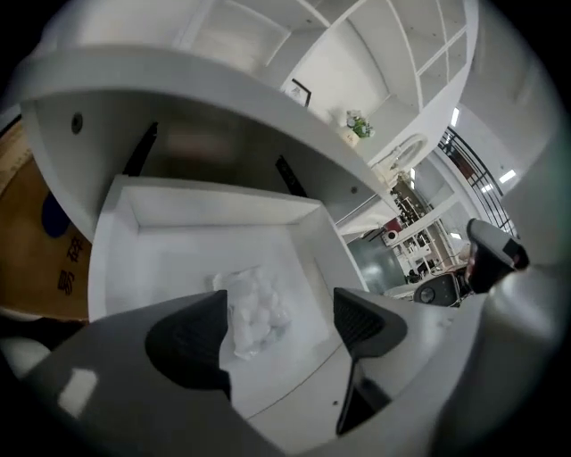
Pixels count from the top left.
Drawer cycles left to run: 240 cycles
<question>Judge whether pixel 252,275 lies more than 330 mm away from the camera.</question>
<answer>No</answer>
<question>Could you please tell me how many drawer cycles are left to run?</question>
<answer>There are 240 cycles left to run.</answer>
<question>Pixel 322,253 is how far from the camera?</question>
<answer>282 mm</answer>
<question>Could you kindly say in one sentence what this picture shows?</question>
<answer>It shows a gripper's view of an open white drawer in a piece of white furniture, with a bright indoor space behind it.</answer>
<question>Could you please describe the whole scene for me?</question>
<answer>A wide, fisheye view looks past two dark gripper fingers at an open white drawer with a clear plastic packet of white items in it. White shelves with a small plant stand above and behind it, and a brown surface with dark writing is on the left. In the background there is a large bright room with a railing and ceiling lights.</answer>
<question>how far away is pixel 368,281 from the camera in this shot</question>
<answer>1746 mm</answer>
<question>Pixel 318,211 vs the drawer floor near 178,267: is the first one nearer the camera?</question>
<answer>No</answer>
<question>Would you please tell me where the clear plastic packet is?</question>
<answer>Inside the open white drawer.</answer>
